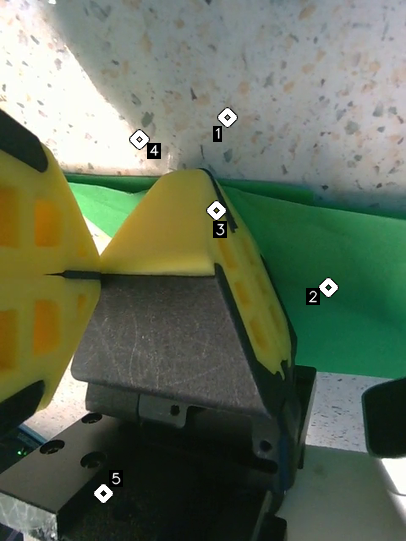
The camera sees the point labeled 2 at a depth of 0.129 meters.
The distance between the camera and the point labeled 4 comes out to 0.103 meters.
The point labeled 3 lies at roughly 0.094 meters from the camera.
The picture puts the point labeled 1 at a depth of 0.093 meters.
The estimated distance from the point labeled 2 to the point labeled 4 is 0.088 meters.
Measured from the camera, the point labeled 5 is 0.080 meters away.
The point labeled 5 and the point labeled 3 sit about 0.078 meters from each other.
